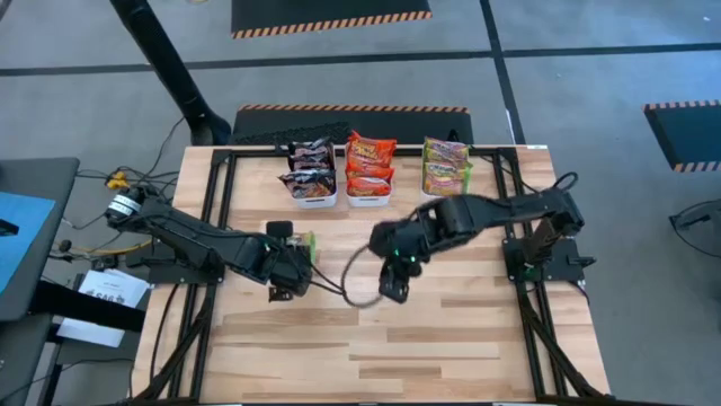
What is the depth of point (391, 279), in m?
0.660
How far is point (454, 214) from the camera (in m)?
0.567
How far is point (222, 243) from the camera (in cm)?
65.3
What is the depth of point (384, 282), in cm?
65.6
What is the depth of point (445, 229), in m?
0.575
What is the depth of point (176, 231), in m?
0.637
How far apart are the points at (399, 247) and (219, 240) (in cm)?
32.9
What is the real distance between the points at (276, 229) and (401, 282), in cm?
32.6
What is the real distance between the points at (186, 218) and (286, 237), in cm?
23.2
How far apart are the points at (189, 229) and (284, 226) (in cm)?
22.3
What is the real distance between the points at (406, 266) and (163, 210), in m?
0.455
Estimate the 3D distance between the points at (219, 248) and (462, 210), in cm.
43.0
